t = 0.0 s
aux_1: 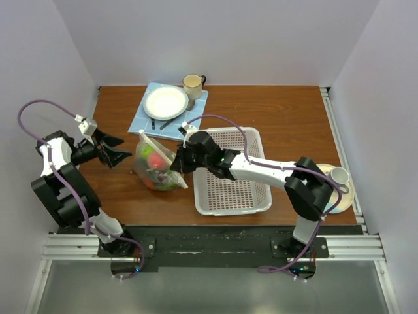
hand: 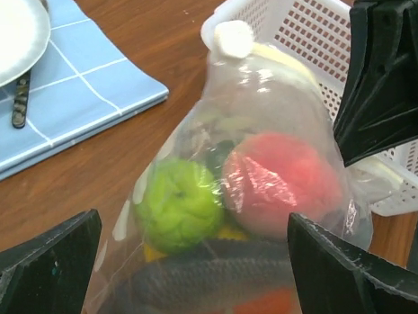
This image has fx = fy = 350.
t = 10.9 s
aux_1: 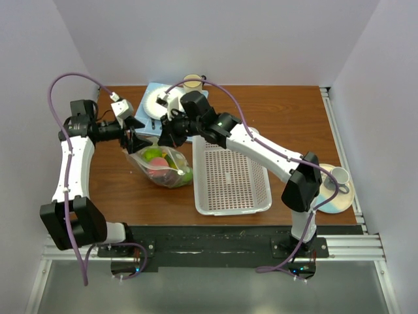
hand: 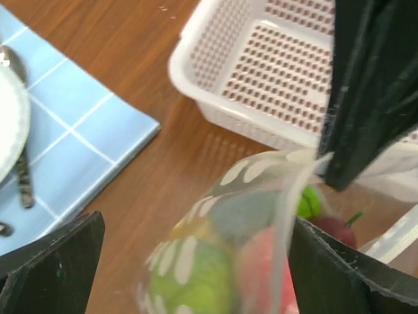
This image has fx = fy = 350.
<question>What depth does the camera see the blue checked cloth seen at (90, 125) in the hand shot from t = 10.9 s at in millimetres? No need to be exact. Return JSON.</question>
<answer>{"result_mm": 427}</answer>
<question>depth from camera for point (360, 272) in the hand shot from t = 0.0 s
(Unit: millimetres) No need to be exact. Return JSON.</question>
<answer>{"result_mm": 86}</answer>
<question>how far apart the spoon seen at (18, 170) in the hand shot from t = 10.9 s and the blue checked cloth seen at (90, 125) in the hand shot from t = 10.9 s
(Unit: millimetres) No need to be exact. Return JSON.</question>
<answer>{"result_mm": 94}</answer>
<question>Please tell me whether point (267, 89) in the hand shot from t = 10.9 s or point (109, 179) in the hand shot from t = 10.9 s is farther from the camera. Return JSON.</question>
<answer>{"result": "point (267, 89) in the hand shot from t = 10.9 s"}</answer>
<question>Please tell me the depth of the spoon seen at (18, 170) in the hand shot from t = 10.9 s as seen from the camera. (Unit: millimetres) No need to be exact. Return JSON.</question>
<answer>{"result_mm": 391}</answer>
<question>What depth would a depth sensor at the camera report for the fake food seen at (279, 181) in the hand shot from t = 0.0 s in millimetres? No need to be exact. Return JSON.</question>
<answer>{"result_mm": 189}</answer>
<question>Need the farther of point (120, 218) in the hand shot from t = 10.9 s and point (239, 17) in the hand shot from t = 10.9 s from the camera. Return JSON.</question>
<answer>{"result": "point (239, 17) in the hand shot from t = 10.9 s"}</answer>
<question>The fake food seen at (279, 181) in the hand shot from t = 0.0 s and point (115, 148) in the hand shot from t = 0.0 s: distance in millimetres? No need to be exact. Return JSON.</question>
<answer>{"result_mm": 238}</answer>
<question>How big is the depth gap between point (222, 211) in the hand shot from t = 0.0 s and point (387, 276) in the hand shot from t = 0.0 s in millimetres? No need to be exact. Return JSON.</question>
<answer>{"result_mm": 107}</answer>
